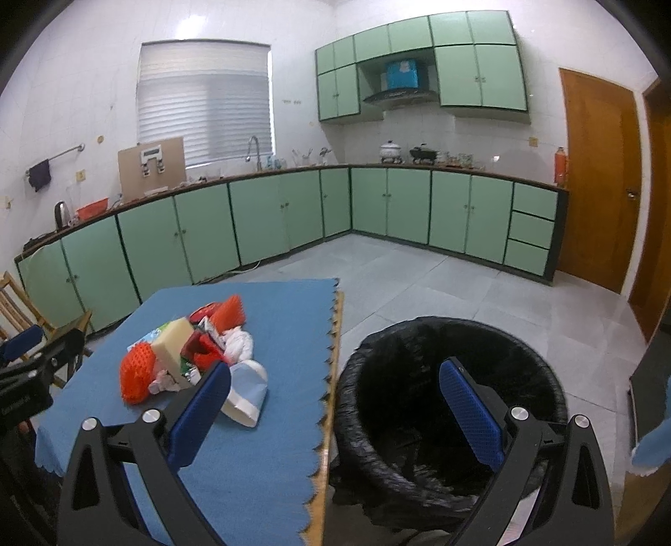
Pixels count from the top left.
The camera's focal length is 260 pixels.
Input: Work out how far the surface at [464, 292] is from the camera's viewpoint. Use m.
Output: 1.55 m
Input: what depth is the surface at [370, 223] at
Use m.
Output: 2.64 m
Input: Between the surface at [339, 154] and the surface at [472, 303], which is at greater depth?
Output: The surface at [339, 154]
